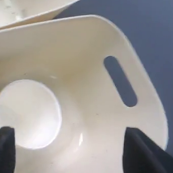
Give me the side offset to the white paper cup near 24,114, measured from the fingertips. (in cm) Count right as positive. -4.5
